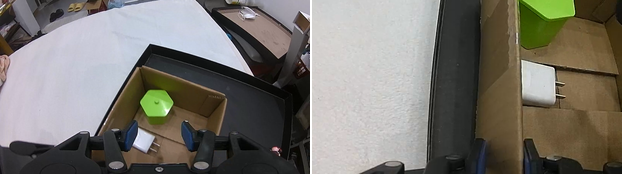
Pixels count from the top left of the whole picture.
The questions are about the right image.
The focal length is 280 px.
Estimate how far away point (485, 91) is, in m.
0.192
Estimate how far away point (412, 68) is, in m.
0.237
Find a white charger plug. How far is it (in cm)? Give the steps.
Pixel: (539, 84)
Edge pixels: (543, 64), (543, 106)
Size in the image = 106 − 64 = 42 px
True size ≈ 3.7 cm
Depth = focal length × true size / size in the image = 280 × 3.7 / 42 = 24.7 cm
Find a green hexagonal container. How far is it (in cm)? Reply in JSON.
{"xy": [544, 10], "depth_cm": 22.7}
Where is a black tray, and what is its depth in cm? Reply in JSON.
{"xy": [448, 38], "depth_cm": 25.8}
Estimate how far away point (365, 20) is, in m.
0.243
